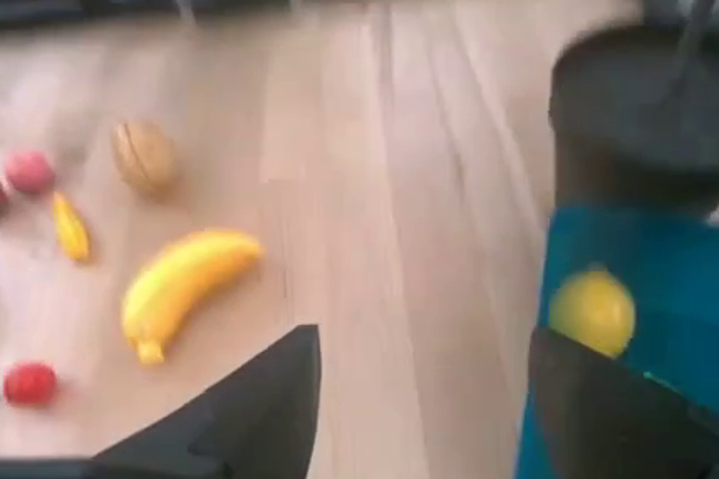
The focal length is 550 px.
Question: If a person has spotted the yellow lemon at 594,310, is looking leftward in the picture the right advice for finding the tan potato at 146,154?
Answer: Yes

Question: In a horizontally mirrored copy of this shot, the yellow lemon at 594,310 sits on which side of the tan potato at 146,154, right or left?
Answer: Left

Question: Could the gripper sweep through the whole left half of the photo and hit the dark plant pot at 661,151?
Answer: No

